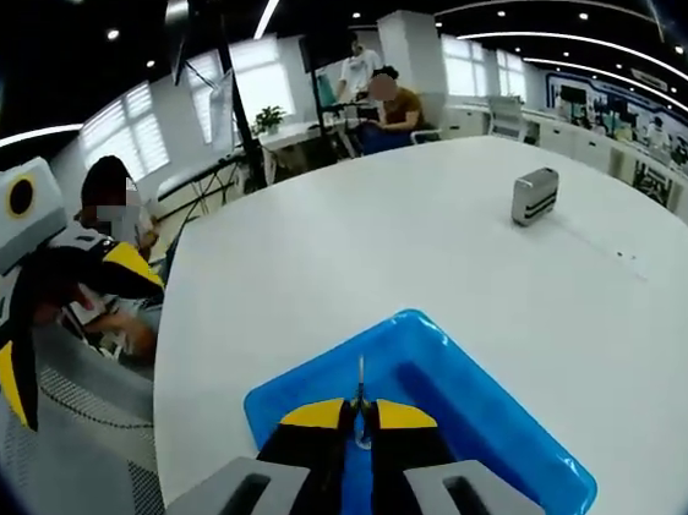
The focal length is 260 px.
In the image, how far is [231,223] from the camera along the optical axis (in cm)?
48.7

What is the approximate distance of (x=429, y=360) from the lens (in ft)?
0.490

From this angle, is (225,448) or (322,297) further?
(322,297)

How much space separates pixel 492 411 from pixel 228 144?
742 mm

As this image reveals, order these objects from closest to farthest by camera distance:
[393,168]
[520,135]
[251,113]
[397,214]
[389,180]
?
1. [397,214]
2. [389,180]
3. [393,168]
4. [520,135]
5. [251,113]

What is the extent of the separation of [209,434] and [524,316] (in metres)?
0.288

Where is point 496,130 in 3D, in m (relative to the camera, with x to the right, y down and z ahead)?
(1.550, -1.357, 2.107)

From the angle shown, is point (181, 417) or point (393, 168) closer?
point (181, 417)

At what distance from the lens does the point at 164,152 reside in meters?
2.895

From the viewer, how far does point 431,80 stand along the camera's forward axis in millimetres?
2915

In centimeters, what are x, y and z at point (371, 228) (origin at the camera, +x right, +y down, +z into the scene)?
(3.8, -4.1, 35.8)

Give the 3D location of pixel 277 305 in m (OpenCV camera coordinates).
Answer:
(-0.071, 0.050, 0.264)

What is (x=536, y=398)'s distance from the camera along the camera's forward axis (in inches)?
4.97

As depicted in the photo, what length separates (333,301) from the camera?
0.832ft

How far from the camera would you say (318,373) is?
0.139 metres

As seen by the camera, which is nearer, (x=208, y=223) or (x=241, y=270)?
(x=241, y=270)

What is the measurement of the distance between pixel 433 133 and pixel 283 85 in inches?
105.00

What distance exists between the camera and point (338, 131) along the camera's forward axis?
6.108ft

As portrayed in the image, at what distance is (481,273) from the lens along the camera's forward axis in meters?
0.245

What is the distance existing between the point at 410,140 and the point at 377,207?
1.534 m

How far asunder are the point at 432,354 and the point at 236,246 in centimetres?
34.9

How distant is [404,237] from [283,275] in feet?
0.518

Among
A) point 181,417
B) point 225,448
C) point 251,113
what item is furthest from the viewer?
point 251,113
